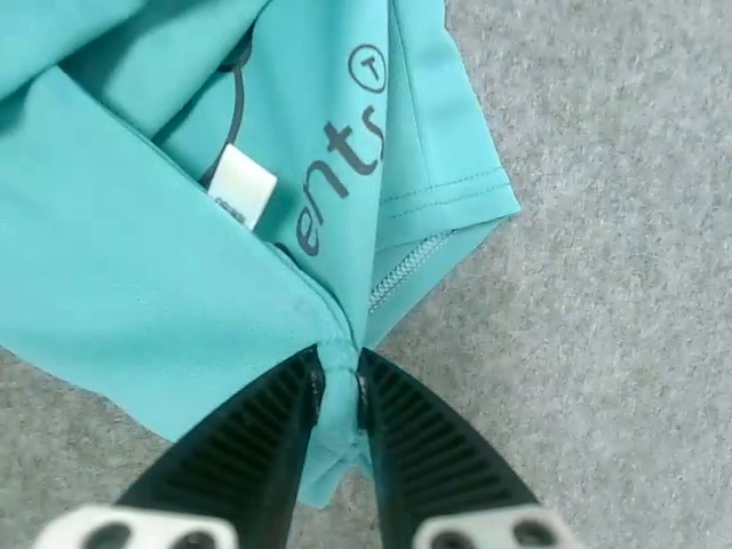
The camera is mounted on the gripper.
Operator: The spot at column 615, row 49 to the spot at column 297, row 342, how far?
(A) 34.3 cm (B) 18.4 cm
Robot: (B) 18.4 cm
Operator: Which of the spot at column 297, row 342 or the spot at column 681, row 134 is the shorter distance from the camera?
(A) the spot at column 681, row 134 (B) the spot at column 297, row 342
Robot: (B) the spot at column 297, row 342
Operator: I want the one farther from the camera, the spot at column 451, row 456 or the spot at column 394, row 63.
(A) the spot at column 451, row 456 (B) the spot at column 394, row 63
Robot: (B) the spot at column 394, row 63
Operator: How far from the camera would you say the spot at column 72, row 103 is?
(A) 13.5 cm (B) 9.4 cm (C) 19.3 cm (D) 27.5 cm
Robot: (A) 13.5 cm
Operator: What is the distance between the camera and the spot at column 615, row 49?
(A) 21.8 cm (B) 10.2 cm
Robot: (A) 21.8 cm
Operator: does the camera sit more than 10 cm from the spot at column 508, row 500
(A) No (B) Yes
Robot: (A) No
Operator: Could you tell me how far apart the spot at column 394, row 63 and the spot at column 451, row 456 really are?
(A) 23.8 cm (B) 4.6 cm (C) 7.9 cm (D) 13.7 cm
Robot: (D) 13.7 cm
